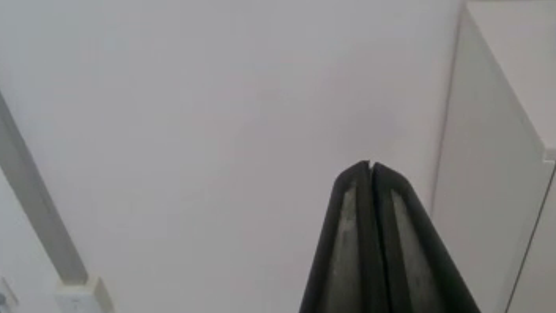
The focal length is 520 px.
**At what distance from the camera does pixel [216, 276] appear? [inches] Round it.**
29 inches

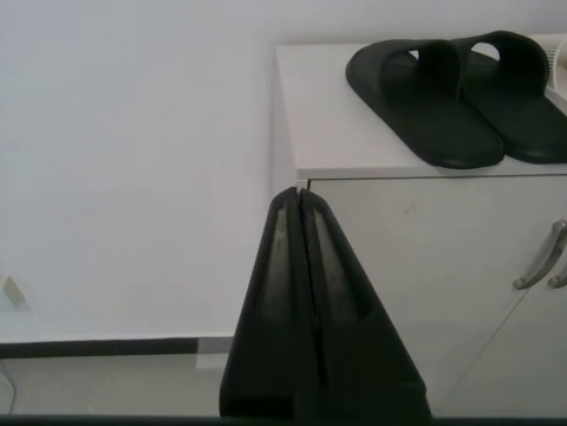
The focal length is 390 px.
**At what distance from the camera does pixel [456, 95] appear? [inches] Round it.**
12 inches

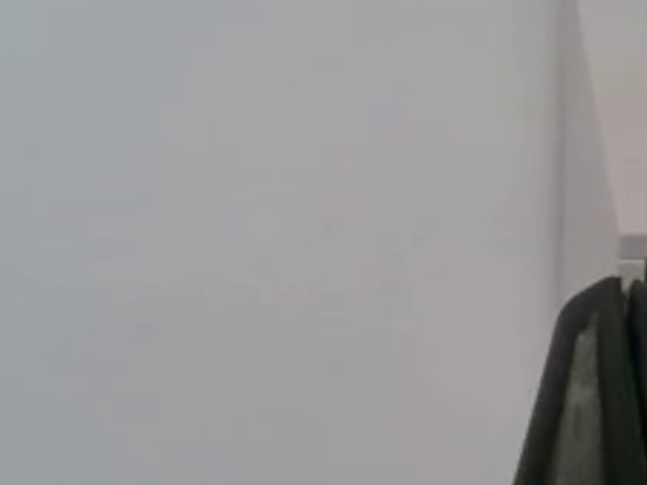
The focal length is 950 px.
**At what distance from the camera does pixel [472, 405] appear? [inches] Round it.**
24 inches

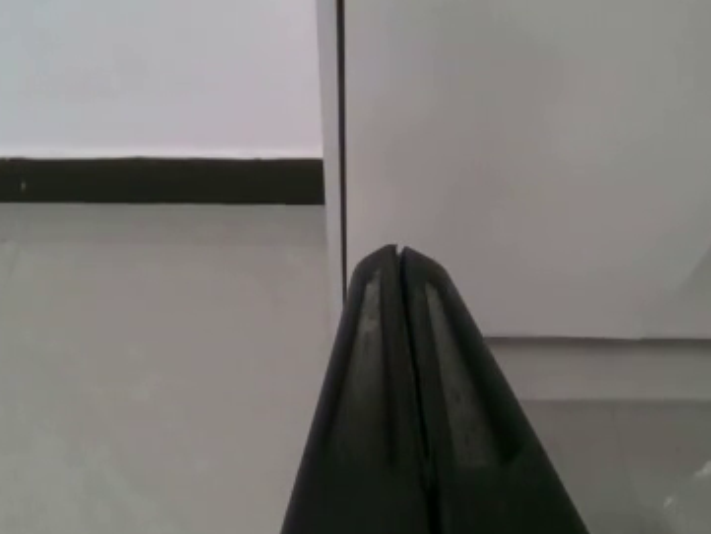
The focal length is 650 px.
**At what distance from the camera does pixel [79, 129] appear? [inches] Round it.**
25 inches

